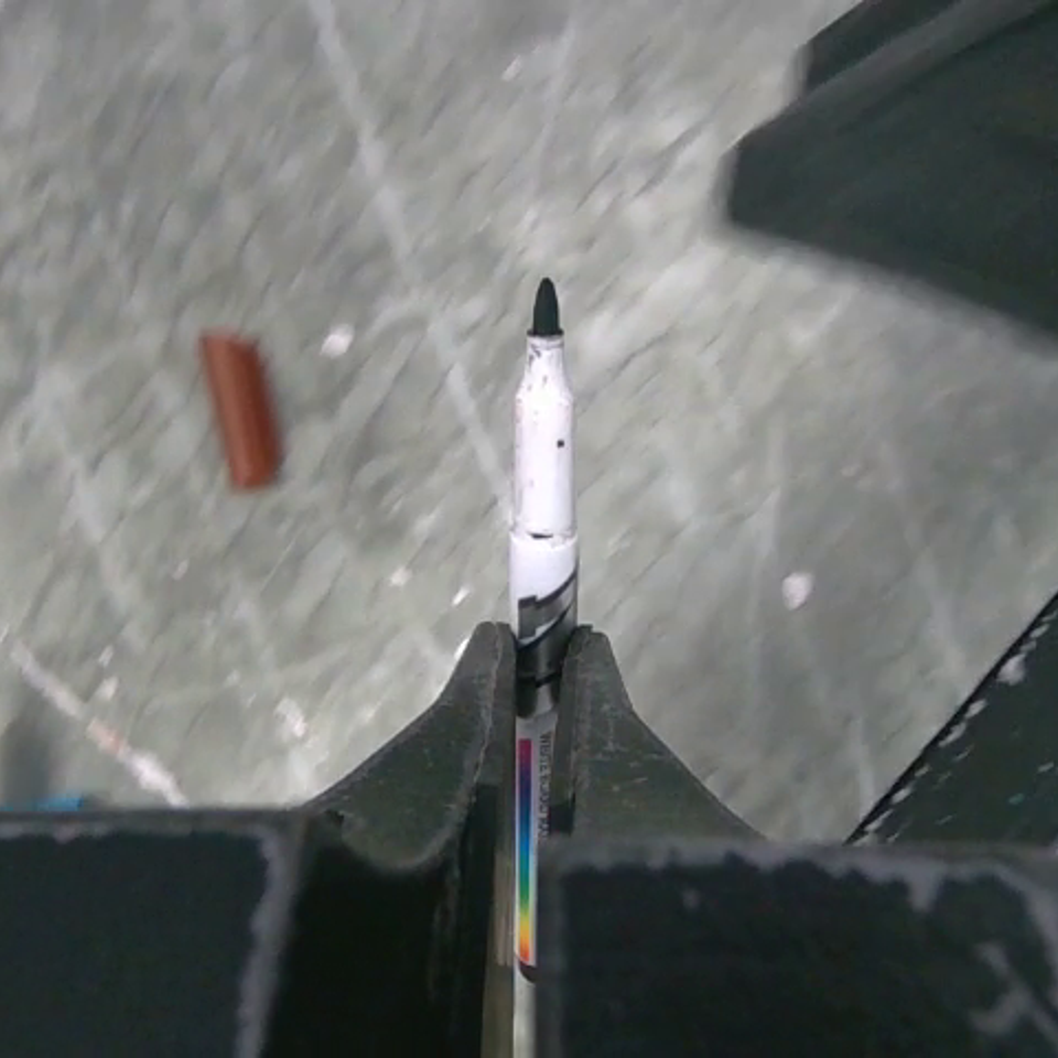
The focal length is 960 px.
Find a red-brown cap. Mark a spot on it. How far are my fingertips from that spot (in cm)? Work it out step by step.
Where the fingertips would meet: pixel (553, 647), depth ≈ 14.9 cm
Red-brown cap: pixel (239, 406), depth ≈ 25.1 cm
Forward = object depth - fingertip depth = 25.1 - 14.9 = 10.2 cm
Right of the fingertips ≈ -8.7 cm
Down from the fingertips ≈ -5.1 cm
Distance = √(forward² + right² + down²) = √(10.2² + (-8.7)² + (-5.1)²) = 14.3 cm
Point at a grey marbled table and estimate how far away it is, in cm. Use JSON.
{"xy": [810, 441], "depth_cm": 30.9}
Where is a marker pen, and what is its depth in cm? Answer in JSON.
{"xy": [543, 472], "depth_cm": 12.6}
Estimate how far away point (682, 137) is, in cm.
29.7
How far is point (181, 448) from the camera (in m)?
0.255
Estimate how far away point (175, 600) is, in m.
0.254
